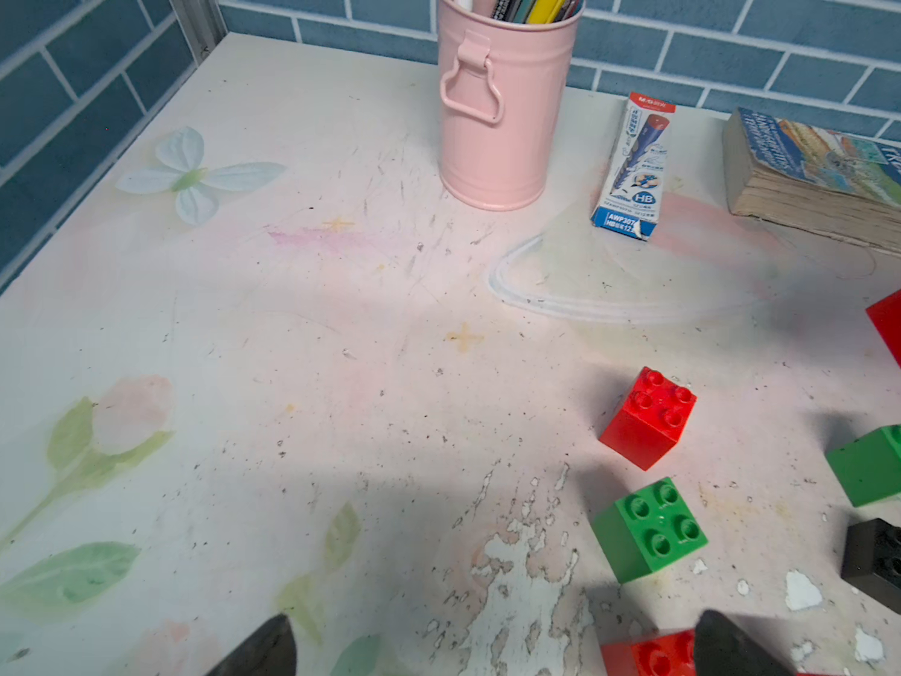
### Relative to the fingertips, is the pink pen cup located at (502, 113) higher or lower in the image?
higher

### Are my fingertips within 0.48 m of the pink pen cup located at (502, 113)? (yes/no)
yes

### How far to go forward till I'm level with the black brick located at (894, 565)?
roughly 8.3 cm

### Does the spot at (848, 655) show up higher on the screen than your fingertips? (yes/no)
no

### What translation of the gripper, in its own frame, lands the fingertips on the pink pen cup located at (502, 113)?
right 0.6 cm, then up 11.8 cm, then forward 25.7 cm

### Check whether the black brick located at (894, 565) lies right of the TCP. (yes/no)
yes

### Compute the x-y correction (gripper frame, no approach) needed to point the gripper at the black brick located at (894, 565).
right 20.4 cm, then down 8.0 cm

